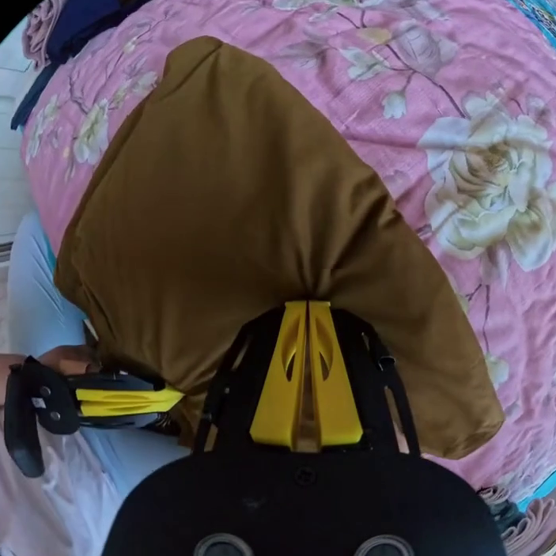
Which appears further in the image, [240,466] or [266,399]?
[266,399]

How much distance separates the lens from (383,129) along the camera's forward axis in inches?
5.61

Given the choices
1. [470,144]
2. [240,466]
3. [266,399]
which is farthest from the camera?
[470,144]

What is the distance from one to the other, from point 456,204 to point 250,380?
0.631ft

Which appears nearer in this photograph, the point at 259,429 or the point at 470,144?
the point at 259,429

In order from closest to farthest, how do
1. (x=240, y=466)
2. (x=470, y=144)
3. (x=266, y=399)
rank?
1. (x=240, y=466)
2. (x=266, y=399)
3. (x=470, y=144)

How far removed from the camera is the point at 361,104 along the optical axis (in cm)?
14.2

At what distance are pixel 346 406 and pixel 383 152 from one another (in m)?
0.175

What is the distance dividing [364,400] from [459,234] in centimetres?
15.9

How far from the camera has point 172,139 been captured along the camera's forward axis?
6.14 inches

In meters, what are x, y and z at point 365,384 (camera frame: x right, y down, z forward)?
(0.030, 0.037, 0.067)

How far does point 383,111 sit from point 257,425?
218 mm

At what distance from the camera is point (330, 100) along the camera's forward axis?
147mm

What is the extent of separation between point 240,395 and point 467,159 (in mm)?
230

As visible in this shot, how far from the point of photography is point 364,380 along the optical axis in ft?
0.227

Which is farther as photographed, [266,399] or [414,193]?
[414,193]

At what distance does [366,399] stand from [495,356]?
191 mm

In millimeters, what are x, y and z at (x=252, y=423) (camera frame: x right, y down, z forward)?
(-9, 44, 59)

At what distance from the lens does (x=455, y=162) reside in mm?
133

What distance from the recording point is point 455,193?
0.137m

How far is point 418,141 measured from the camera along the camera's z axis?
138mm

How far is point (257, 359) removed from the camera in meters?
0.083

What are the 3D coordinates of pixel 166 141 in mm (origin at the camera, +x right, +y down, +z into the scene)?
(-96, -116, 158)
